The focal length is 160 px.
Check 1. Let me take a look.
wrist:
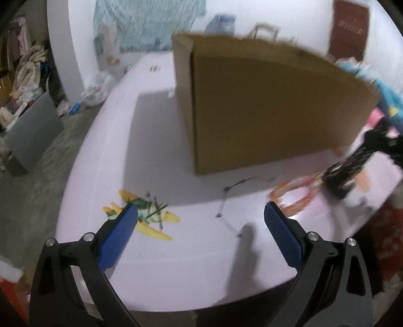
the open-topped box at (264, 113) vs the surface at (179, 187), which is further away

surface at (179, 187)

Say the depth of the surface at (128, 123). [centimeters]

21.0

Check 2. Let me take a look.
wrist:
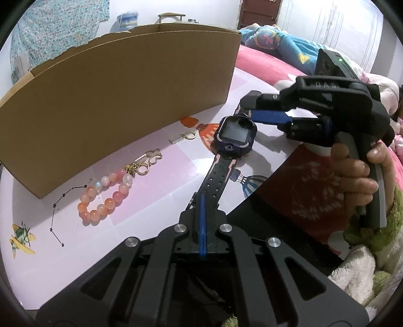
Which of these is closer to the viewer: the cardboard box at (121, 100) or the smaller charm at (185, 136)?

cardboard box

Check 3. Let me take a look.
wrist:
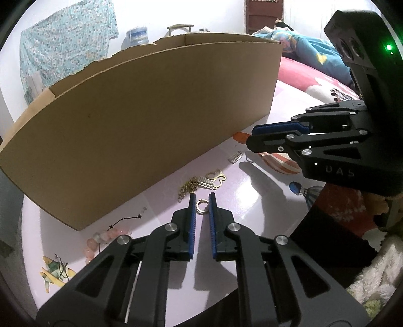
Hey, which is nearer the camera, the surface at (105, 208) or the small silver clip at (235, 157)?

surface at (105, 208)

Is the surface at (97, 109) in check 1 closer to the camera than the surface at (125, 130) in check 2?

No.

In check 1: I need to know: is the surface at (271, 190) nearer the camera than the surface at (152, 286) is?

No.

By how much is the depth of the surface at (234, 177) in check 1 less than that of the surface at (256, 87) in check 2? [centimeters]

10.4

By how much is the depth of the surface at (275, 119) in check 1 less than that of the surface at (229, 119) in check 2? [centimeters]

5.6

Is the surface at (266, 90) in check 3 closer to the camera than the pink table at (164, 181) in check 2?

No.

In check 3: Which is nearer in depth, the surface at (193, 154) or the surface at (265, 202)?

surface at (265, 202)

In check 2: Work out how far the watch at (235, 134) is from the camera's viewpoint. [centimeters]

16.0

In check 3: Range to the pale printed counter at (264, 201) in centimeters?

12.9

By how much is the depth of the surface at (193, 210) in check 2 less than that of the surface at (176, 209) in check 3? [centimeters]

2.3

